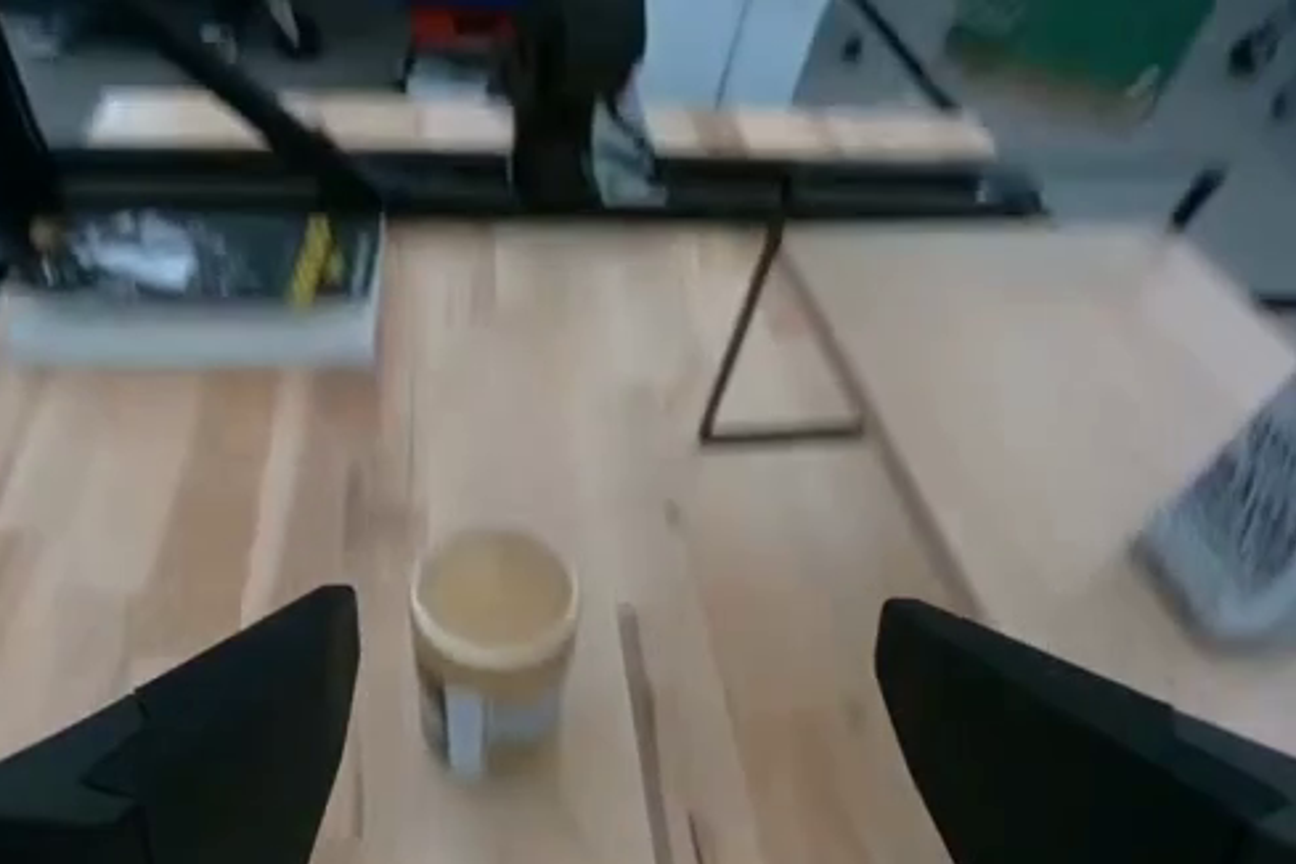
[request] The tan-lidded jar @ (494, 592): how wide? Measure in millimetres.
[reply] 53 millimetres
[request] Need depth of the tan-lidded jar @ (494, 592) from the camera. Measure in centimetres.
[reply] 29.4 centimetres
